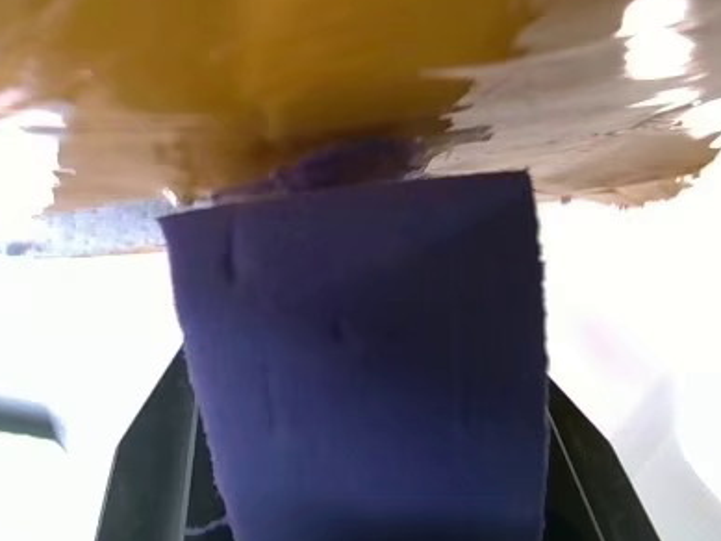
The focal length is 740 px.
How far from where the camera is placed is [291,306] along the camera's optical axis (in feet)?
0.19

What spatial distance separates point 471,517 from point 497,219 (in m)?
0.03

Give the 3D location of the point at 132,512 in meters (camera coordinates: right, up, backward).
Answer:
(-0.019, -0.021, -0.062)

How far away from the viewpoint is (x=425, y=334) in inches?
2.32

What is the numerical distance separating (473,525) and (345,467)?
0.039 feet

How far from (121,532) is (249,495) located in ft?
0.04

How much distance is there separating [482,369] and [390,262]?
12mm

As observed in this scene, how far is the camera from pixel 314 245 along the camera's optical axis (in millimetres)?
56

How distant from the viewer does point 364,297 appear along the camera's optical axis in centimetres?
5.8

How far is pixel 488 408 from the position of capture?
0.200ft

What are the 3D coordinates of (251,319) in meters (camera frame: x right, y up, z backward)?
(-0.009, -0.004, -0.057)

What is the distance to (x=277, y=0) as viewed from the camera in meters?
0.04

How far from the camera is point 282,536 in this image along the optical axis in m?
0.06

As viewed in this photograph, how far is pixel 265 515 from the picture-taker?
0.06 metres

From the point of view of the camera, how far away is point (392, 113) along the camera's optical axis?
0.205 feet

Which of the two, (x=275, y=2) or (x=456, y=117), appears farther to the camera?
(x=456, y=117)

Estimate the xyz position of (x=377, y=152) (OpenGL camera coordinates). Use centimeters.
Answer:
(0.1, 1.1, -7.0)

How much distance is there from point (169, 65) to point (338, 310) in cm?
2.2
